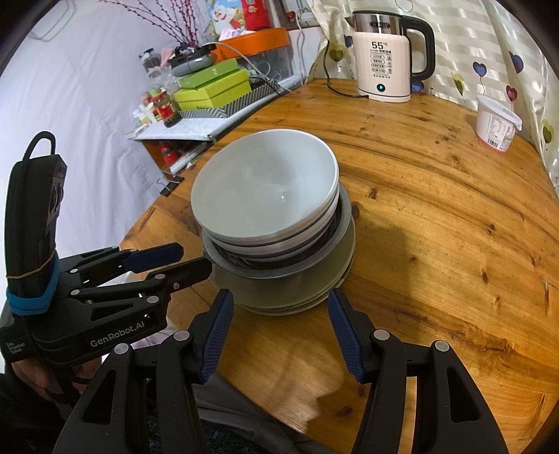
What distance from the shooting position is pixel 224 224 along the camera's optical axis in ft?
0.50

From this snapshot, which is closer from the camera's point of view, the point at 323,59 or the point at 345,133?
the point at 345,133

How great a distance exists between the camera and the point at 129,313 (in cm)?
8.1

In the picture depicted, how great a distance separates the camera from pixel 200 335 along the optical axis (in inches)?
3.03

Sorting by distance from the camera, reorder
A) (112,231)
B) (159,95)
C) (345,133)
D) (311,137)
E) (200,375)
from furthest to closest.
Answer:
(112,231), (159,95), (345,133), (311,137), (200,375)

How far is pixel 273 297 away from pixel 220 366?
91 millimetres

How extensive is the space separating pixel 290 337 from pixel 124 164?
3.824ft

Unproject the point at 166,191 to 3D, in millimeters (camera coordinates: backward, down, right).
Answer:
(-361, -87, -213)

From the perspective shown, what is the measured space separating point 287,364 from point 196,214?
5.62 inches

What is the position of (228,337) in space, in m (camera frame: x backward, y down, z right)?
(-0.188, 0.097, -0.049)

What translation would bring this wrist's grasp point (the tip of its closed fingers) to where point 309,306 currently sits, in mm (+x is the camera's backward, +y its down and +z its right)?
(-42, 21, 24)

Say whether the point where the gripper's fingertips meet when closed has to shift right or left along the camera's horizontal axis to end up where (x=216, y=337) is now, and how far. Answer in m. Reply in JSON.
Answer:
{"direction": "left", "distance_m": 0.028}

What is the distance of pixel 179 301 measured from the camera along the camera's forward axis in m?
0.22

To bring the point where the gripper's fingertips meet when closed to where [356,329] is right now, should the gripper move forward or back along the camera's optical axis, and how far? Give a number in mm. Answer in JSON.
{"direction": "back", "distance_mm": 50}

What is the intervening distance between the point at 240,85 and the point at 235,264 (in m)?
0.59

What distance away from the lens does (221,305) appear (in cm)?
9.6

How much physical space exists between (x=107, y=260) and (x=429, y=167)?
1.301ft

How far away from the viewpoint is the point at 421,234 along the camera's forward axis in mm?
197

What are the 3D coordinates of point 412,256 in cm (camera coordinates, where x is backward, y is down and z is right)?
(-18.7, 2.0, 13.5)

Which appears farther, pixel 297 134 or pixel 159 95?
pixel 159 95

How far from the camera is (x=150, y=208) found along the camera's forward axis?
0.35m

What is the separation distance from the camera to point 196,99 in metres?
0.51

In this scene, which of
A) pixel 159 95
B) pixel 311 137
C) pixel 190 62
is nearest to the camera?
pixel 311 137

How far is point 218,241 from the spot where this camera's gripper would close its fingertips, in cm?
5.6

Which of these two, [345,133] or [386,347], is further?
[345,133]

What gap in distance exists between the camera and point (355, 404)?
0.13 meters

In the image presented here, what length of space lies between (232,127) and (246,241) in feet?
1.70
